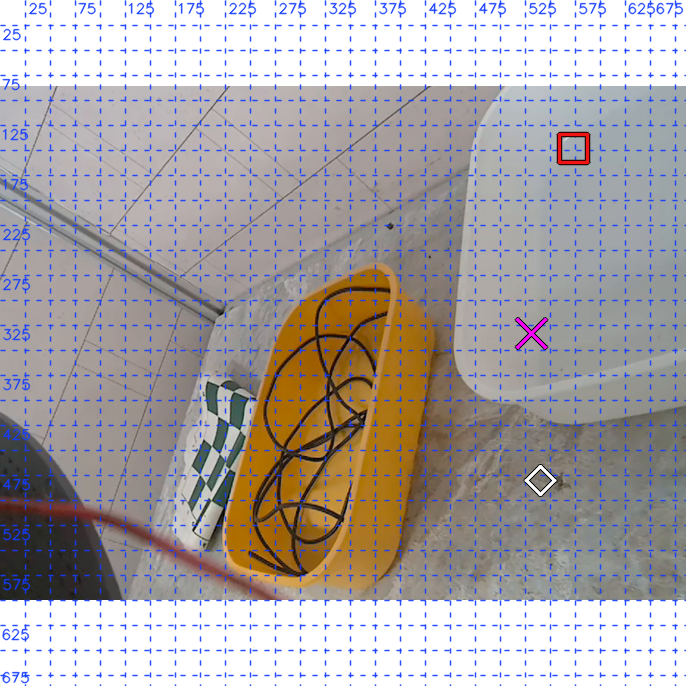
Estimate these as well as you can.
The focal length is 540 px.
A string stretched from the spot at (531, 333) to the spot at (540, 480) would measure 3.7 inches.
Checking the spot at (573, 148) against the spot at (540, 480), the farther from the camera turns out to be the spot at (573, 148).
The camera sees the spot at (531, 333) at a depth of 14.8 inches.
